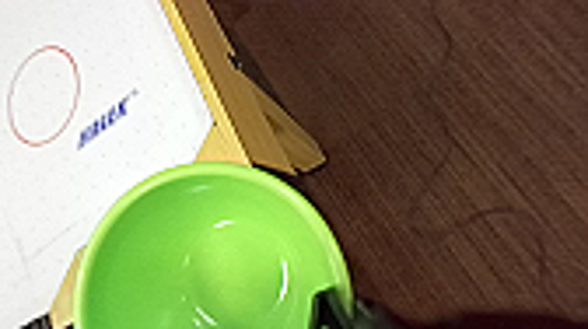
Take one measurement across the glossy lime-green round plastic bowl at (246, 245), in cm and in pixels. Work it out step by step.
Physical size: about 12.9 cm
Edge pixels: (89, 245), (337, 245)
Size in pixels = 337 - 89 = 248 px
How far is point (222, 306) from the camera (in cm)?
18.7
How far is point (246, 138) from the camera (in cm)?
28.6
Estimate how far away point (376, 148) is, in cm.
99.3
